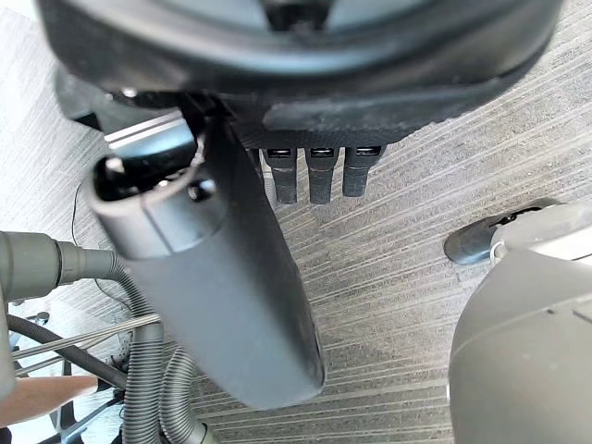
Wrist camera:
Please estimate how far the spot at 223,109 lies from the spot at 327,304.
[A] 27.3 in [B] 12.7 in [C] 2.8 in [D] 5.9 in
[A]

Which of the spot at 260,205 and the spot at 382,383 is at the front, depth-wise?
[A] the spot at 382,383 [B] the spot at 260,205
[B]

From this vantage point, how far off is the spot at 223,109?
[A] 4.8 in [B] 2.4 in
[B]

